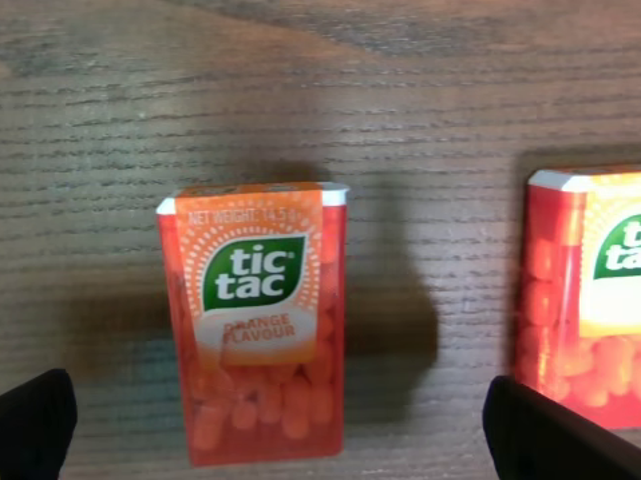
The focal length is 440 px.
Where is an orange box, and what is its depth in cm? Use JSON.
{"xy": [254, 234], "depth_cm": 8.6}
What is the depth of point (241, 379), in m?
0.094
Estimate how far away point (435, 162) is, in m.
0.101
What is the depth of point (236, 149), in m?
0.097
